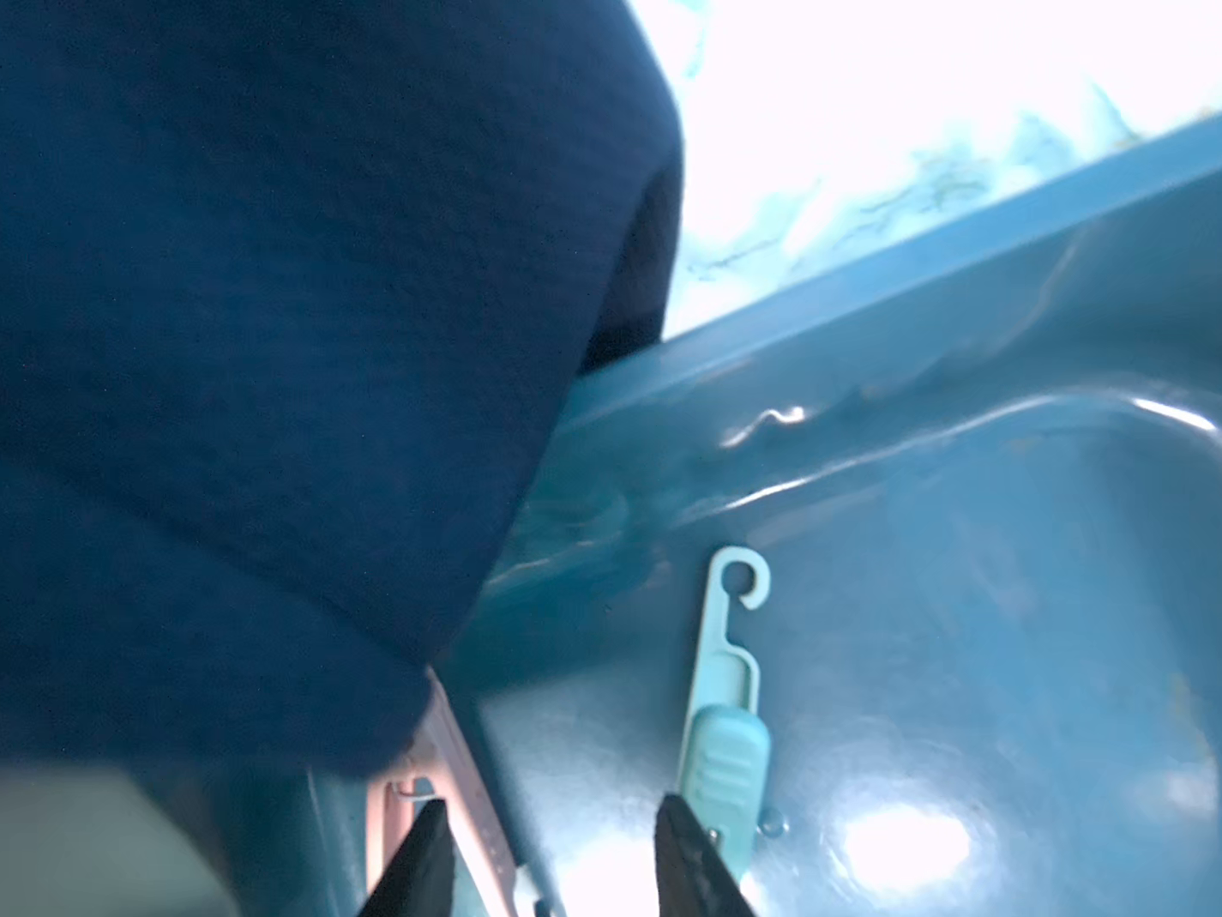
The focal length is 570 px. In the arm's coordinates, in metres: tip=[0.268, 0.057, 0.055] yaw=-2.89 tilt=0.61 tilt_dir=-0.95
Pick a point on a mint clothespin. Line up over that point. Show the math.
Mint clothespin: pixel (723, 713)
Where the gripper would land: (580, 755)
Gap right in the image ≈ 0.032 m
Gap up in the image ≈ 0.015 m
Image right, in the arm's axes = (cos(yaw), sin(yaw)) = (cos(-2.89), sin(-2.89)) = (-0.969, -0.249)
Image up, in the arm's axes = (-sin(yaw), cos(yaw)) = (0.249, -0.969)
Move = gap right · image right + gap up · image up = 0.032 · (-0.969, -0.249) + 0.015 · (0.249, -0.969) = (-0.027, -0.023) m
New position = tip + move = (0.268, 0.057) + (-0.027, -0.023) = (0.241, 0.034) m
Distance to move = √((-0.027)² + (-0.023)²) = 0.035 m
Lined up before the move (within 0.02 m)? 0.035 ≥ 0.02, so no
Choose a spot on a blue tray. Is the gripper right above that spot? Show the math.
Blue tray: pixel (1016, 713)
Where the gripper would land: (580, 755)
Gap right in the image ≈ 0.088 m
Gap up in the image ≈ 0.013 m
Image right, in the arm's axes = (cos(yaw), sin(yaw)) = (cos(-2.89), sin(-2.89)) = (-0.969, -0.249)
Image up, in the arm's axes = (-sin(yaw), cos(yaw)) = (0.249, -0.969)
Move = gap right · image right + gap up · image up = 0.088 · (-0.969, -0.249) + 0.013 · (0.249, -0.969) = (-0.082, -0.035) m
New position = tip + move = (0.268, 0.057) + (-0.082, -0.035) = (0.186, 0.022) m
Distance to move = √((-0.082)² + (-0.035)²) = 0.089 m
Lined up (within 0.02 m)? 0.089 ≥ 0.02, so no
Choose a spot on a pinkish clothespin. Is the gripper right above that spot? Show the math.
Pinkish clothespin: pixel (482, 847)
Where the gripper would land: (580, 755)
Gap right in the image ≈ -0.017 m
Gap up in the image ≈ -0.015 m
Image right, in the arm's axes = (cos(yaw), sin(yaw)) = (cos(-2.89), sin(-2.89)) = (-0.969, -0.249)
Image up, in the arm's axes = (-sin(yaw), cos(yaw)) = (0.249, -0.969)
Move = gap right · image right + gap up · image up = -0.017 · (-0.969, -0.249) + (-0.015) · (0.249, -0.969) = (0.013, 0.019) m
New position = tip + move = (0.268, 0.057) + (0.013, 0.019) = (0.281, 0.076) m
Distance to move = √(0.013² + 0.019²) = 0.023 m
Lined up (within 0.02 m)? 0.023 ≥ 0.02, so no
